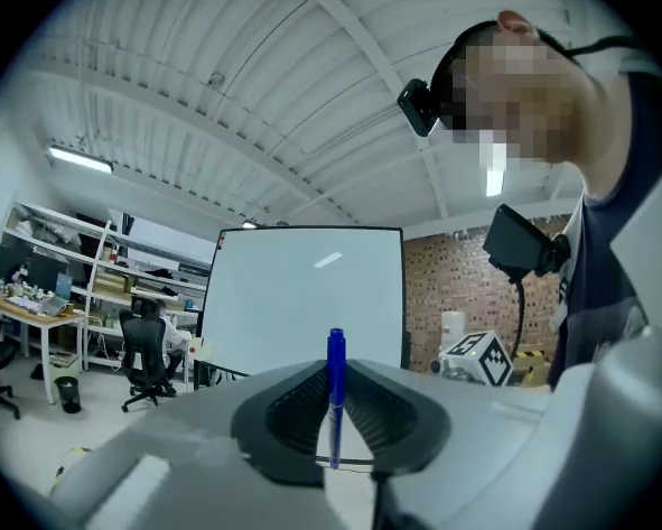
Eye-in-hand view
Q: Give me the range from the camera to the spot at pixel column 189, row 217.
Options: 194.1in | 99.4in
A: 99.4in
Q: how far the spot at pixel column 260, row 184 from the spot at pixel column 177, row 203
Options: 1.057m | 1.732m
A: 1.732m
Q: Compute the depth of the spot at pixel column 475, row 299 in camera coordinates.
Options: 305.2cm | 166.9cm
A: 166.9cm
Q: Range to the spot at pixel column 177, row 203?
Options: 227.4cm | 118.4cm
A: 227.4cm
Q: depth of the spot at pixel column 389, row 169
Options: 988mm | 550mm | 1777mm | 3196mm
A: 1777mm
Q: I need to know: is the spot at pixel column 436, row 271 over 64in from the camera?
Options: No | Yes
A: Yes
